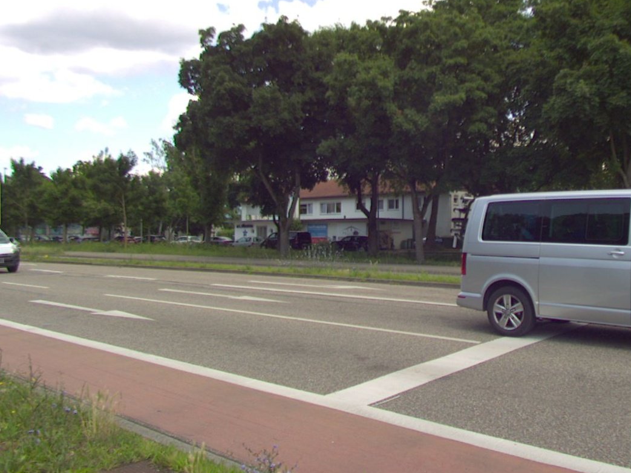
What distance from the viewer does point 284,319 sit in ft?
32.4

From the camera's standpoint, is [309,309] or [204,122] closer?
[309,309]

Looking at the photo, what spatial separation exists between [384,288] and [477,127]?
39.7ft

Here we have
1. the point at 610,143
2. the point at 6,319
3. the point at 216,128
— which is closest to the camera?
the point at 6,319

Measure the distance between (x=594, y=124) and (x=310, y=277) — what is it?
1113 centimetres

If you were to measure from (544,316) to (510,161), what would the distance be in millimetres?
20951

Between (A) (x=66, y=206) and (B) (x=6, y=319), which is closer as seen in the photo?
(B) (x=6, y=319)

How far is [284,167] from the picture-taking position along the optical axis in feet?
120

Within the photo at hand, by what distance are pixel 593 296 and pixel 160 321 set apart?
6.63 meters

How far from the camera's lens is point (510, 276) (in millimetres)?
7907

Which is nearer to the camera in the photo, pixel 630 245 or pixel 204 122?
pixel 630 245

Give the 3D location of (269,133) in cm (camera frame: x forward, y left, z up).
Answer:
(3231, 236, 529)

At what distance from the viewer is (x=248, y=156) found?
1402 inches

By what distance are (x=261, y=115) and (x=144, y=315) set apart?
21.2 metres

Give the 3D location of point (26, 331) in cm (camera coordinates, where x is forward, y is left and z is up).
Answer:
(966, 432, -138)

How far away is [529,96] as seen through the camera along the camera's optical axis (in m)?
23.8

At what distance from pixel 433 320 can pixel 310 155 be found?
25.4 metres

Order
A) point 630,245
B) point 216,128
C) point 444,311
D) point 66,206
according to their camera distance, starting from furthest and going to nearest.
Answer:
point 66,206, point 216,128, point 444,311, point 630,245

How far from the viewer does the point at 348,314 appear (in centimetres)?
1043

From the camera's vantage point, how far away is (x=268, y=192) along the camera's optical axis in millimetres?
38259

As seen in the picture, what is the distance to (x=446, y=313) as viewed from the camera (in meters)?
8.73

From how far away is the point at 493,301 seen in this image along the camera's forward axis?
26.7ft

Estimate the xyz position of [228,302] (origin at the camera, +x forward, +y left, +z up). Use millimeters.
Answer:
(12764, 1768, -1313)
